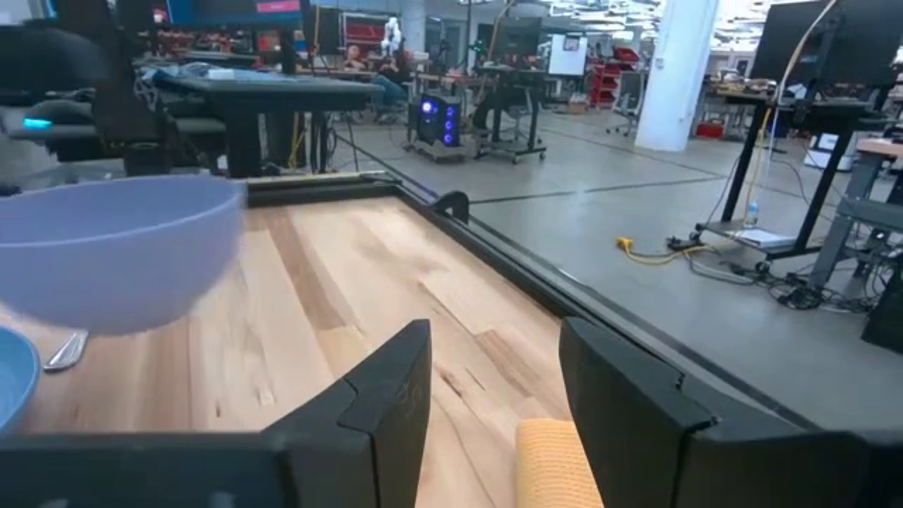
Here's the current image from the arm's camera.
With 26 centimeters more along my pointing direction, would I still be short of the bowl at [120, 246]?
No.

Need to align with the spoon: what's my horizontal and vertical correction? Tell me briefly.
About 30.9 centimeters left and 14.0 centimeters down.

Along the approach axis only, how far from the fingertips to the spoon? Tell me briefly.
Something like 20.5 centimeters.

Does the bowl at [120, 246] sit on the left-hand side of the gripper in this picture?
Yes.

